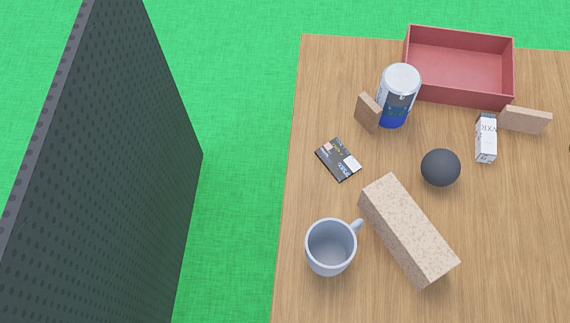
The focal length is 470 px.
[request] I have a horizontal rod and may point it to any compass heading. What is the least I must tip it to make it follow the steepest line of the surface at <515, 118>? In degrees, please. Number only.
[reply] 90
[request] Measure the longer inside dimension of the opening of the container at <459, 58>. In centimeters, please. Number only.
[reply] 19
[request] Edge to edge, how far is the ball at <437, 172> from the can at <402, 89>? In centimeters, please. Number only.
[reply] 8
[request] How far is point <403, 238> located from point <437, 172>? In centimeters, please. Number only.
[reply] 14
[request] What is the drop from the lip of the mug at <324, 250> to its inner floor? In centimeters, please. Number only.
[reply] 8
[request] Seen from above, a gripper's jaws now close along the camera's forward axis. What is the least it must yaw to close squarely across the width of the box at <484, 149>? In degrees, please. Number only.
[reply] 80
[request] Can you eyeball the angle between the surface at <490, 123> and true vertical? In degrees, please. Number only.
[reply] 90
